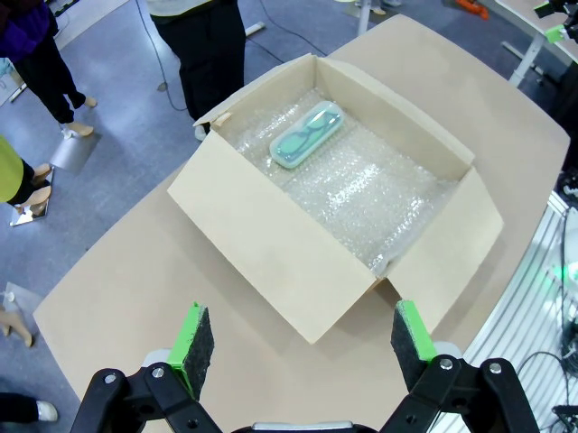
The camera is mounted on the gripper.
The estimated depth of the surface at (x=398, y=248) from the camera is 0.496 meters.
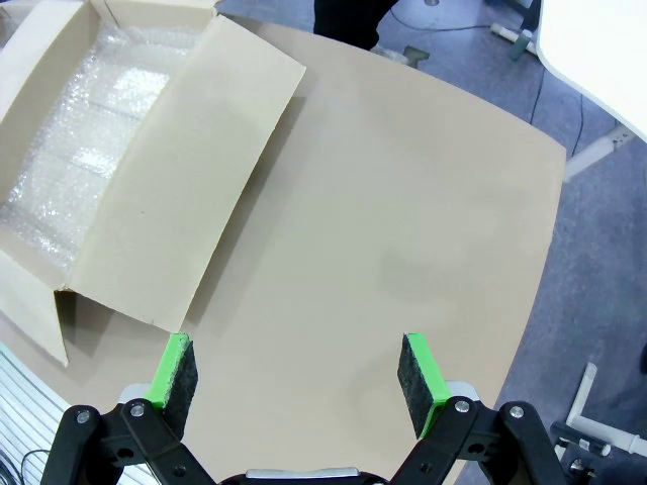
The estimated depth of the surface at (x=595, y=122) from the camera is 1.419 meters.
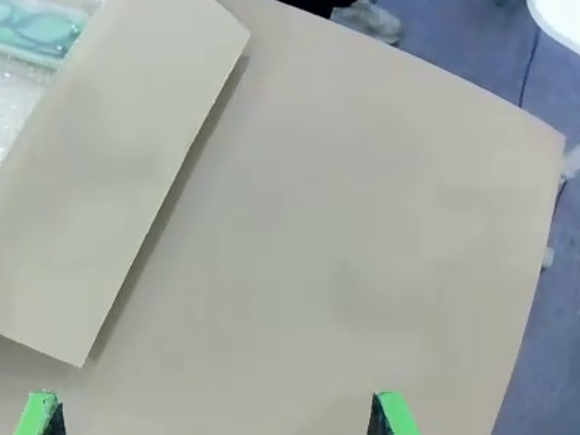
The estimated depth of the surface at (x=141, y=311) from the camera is 0.434 meters.
